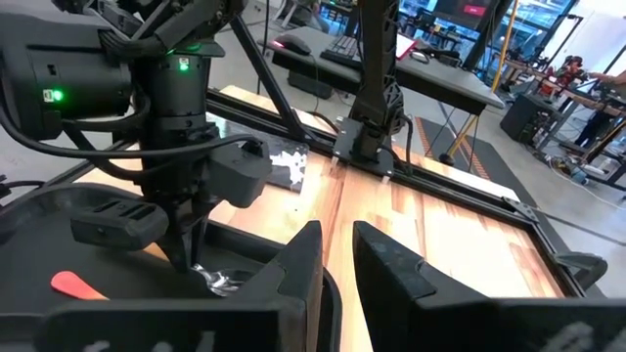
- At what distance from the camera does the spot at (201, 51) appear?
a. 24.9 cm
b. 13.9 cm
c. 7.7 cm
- a. 24.9 cm
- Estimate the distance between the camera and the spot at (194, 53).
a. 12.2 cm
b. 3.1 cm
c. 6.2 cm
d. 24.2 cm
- d. 24.2 cm
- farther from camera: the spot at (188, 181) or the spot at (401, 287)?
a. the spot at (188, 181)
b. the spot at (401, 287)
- a. the spot at (188, 181)
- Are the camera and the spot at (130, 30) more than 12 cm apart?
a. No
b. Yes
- b. Yes
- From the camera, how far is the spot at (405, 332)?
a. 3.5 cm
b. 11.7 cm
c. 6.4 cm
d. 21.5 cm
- c. 6.4 cm
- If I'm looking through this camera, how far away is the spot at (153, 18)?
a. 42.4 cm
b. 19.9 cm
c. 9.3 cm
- b. 19.9 cm
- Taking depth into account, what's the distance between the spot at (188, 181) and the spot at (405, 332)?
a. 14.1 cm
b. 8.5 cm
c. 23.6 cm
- c. 23.6 cm
